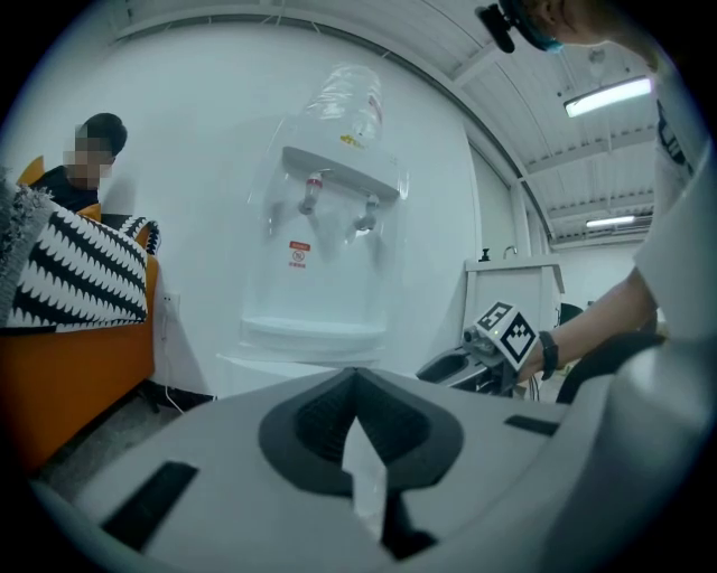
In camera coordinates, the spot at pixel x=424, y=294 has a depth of 75 centimeters.
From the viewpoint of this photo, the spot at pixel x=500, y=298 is 75 centimeters away.
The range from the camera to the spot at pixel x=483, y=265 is 81 centimeters.
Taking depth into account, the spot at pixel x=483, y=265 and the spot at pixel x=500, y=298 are 20 centimeters apart.
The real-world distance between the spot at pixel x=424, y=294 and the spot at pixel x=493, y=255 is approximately 132 centimeters.
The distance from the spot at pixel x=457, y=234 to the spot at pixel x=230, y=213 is 110 centimeters.
